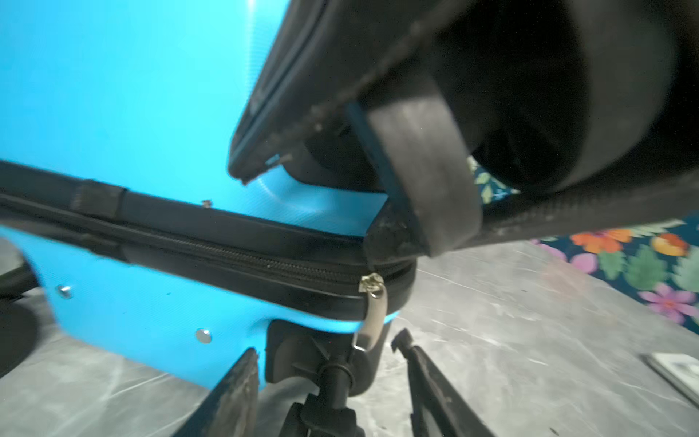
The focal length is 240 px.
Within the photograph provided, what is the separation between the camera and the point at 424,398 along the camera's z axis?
77mm

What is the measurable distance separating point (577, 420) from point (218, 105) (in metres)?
0.368

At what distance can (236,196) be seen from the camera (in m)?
0.119

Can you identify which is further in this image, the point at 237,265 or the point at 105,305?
the point at 105,305

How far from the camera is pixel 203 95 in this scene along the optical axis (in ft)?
0.341

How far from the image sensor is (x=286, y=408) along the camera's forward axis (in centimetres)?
18.6

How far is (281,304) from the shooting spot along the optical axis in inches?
5.07

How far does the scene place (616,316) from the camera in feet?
1.213

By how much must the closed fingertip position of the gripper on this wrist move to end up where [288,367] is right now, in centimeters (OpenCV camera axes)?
(-2.8, 2.8, 4.5)

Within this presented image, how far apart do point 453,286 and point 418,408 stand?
12.29 inches

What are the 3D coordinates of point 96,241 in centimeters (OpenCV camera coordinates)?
(-13.4, 1.1, 13.4)

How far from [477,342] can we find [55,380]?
0.378 meters

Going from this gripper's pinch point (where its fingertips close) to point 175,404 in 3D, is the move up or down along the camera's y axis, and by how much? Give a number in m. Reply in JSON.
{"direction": "down", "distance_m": 0.074}

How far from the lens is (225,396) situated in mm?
71

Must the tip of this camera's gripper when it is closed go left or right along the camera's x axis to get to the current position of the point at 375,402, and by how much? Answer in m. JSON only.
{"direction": "right", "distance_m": 0.031}

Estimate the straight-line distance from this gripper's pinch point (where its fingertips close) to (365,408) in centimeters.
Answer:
14.1

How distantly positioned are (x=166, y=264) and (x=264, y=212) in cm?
6.1

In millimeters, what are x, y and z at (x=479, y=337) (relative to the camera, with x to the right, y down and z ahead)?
(165, 129, 285)

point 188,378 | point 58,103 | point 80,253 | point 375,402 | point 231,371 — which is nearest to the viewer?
point 231,371

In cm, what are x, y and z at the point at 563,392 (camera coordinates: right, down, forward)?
(22.7, 16.3, 24.5)

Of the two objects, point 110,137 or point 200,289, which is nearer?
point 110,137

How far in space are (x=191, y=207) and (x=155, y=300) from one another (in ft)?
0.269

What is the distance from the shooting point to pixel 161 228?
0.417ft

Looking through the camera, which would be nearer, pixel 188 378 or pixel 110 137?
pixel 110 137

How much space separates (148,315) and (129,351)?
0.145 feet

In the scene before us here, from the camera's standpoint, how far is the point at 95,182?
13.0 cm

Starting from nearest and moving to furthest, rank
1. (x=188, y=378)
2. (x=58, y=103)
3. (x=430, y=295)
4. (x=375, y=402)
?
(x=58, y=103) < (x=188, y=378) < (x=375, y=402) < (x=430, y=295)
